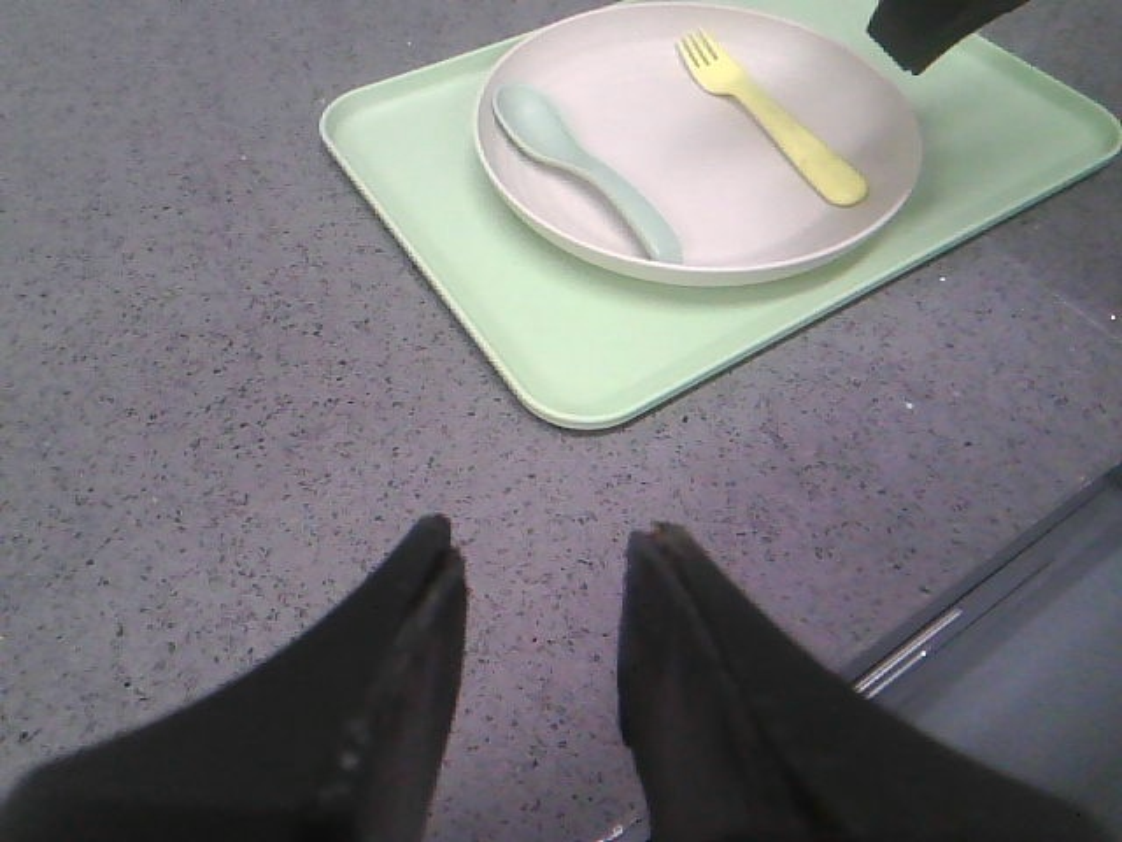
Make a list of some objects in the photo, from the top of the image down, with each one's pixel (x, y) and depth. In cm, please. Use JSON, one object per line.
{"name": "yellow fork", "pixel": [709, 64], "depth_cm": 50.4}
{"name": "green spoon", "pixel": [525, 113], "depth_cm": 45.6}
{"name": "light green tray", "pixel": [579, 344], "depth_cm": 38.0}

